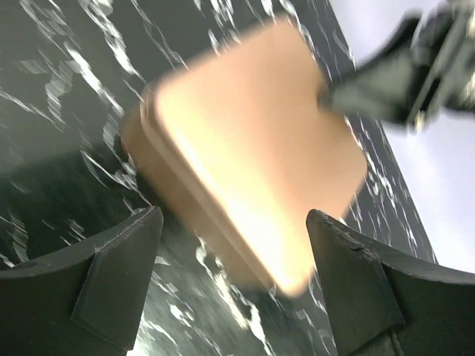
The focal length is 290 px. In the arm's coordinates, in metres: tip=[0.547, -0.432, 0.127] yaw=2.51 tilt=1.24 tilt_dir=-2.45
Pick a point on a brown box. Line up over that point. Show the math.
Brown box: at (252, 164)
Spot straight below the gripper: (157, 235)
Gap right in the image ≈ 0.039 m
Gap up in the image ≈ 0.048 m
Image right, in the arm's axes = (cos(yaw), sin(yaw)) = (cos(2.51), sin(2.51)) = (-0.807, 0.590)
Image up, in the arm's axes = (-sin(yaw), cos(yaw)) = (-0.590, -0.807)
Move = gap right · image right + gap up · image up = 0.039 · (-0.807, 0.590) + 0.048 · (-0.590, -0.807) = (-0.060, -0.016) m
Target = tip + move = (0.547, -0.432) + (-0.060, -0.016) = (0.487, -0.448) m
Length of the move = √((-0.060)² + (-0.016)²) = 0.062 m
Lined up already (within 0.02 m)? 0.062 ≥ 0.02, so no
